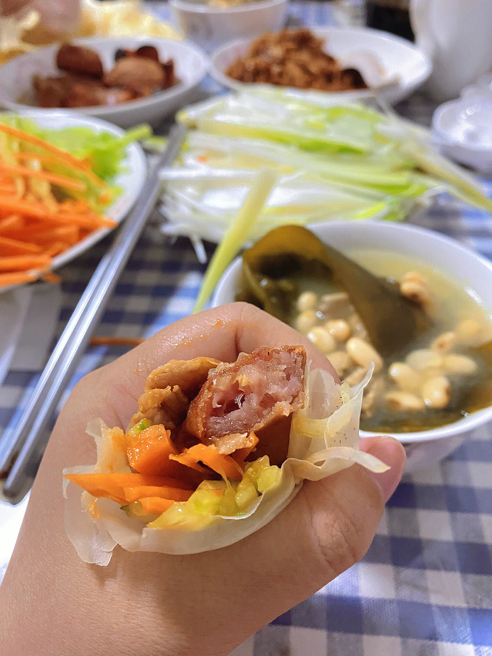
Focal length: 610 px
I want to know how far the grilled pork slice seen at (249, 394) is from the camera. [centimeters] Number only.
13.3
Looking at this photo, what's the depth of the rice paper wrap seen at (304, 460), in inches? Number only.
5.4
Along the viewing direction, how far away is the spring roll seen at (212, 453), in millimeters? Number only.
125
